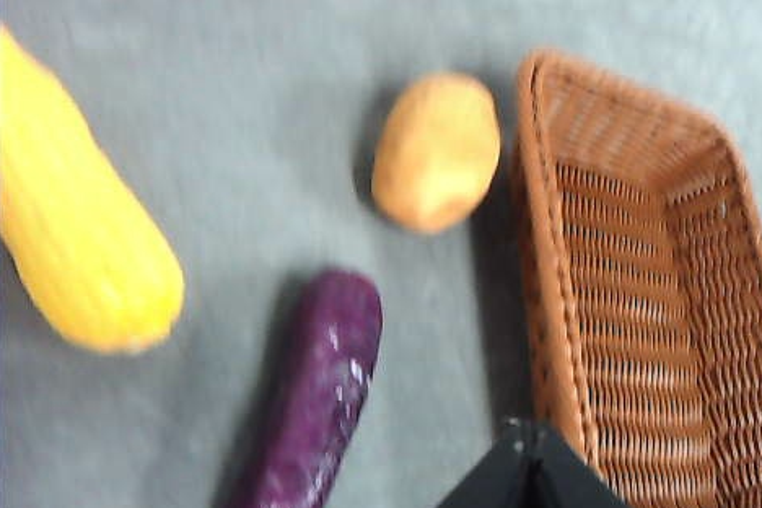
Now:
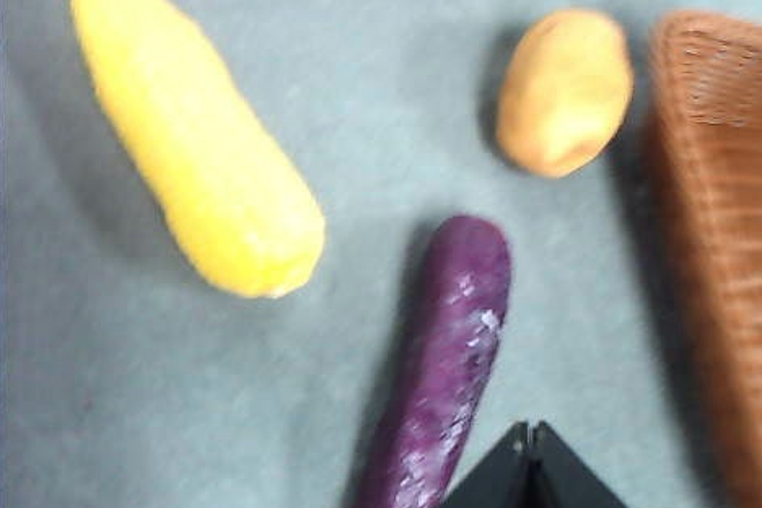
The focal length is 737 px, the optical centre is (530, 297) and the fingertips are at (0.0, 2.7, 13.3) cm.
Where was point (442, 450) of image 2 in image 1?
[305, 501]
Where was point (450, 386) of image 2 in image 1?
[316, 437]
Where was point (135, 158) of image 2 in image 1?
out of view
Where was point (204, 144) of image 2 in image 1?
[61, 197]
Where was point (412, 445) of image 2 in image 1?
[274, 497]
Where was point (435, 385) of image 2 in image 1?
[300, 435]
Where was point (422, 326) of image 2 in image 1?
[288, 378]
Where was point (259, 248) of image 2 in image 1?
[115, 300]
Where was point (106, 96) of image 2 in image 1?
out of view
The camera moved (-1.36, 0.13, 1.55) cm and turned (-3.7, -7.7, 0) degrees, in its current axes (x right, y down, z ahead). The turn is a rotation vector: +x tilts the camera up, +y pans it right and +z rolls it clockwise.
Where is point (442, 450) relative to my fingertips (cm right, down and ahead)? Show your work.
In image 1: (305, 501)
Lens distortion: small, but the shift is too small to rely on once the turn is undone
Depth by eye ≈ 26.9 cm
Right of the camera = (x − centre x) × depth / focal length = (442 − 530) × 26.9 / 737 = -3.2 cm
Down from the camera = (y − centre y) × depth / focal length = (450 − 297) × 26.9 / 737 = 5.6 cm
Offset = (right, down, depth) − fingertips = (-3.2, 5.6, 26.9) − (0.0, 2.7, 13.3) = (-3.2, 2.9, 13.6) cm
Is that point where the fingertips would close? no
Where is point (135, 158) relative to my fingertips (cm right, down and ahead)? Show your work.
In image 1: out of view, so can't triangulate
Depth by eye ≈ 26.5 cm
Right of the camera ≈ -14.0 cm
Down from the camera ≈ -4.9 cm
Offset = (right, down, depth) − fingertips = (-14.0, -4.9, 26.5) − (0.0, 2.7, 13.3) = (-14.0, -7.6, 13.2) cm
Is that point where the fingertips would close? no
